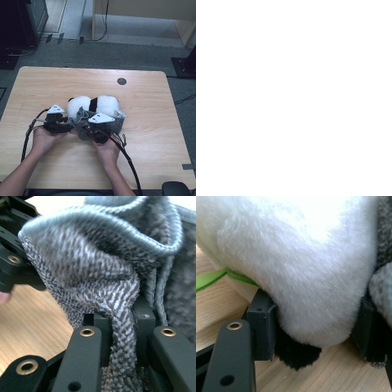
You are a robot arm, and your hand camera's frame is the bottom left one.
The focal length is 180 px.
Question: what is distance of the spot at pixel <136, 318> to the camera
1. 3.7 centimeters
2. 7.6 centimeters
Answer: 2. 7.6 centimeters

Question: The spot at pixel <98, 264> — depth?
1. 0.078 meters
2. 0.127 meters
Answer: 1. 0.078 meters

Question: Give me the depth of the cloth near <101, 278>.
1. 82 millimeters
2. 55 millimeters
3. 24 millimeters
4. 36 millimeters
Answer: 1. 82 millimeters

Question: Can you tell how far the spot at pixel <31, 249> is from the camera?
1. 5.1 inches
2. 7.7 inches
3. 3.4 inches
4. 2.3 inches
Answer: 3. 3.4 inches

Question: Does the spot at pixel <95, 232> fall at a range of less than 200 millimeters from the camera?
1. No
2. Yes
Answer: 2. Yes

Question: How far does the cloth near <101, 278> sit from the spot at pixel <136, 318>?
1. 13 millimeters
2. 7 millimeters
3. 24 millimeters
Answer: 3. 24 millimeters

